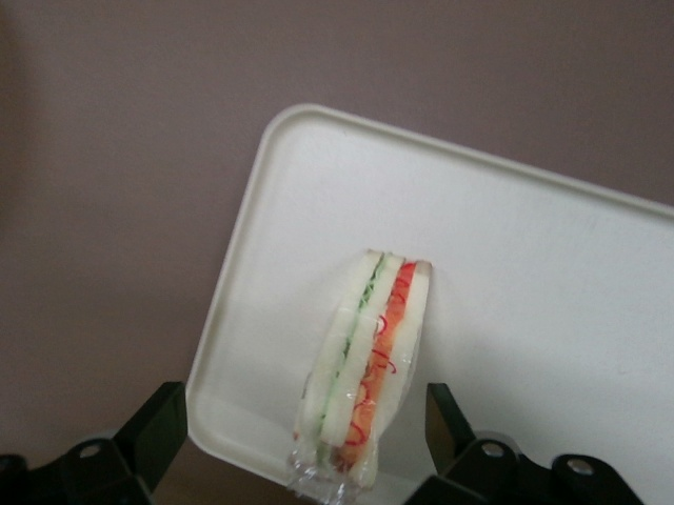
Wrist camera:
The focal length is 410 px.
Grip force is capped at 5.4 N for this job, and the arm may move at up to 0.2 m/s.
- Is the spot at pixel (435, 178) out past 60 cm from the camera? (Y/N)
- N.
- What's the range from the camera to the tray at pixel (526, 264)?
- 27.3 cm.
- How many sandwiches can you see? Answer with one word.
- One
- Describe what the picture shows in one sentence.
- A wrapped sandwich with white bread and red and green layers lies on a white tray on a brownish surface, with two black gripper fingers at the bottom of the view.
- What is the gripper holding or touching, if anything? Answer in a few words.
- Nothing, it's open.
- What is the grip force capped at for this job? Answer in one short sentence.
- The grip force is capped at 5.4 N.
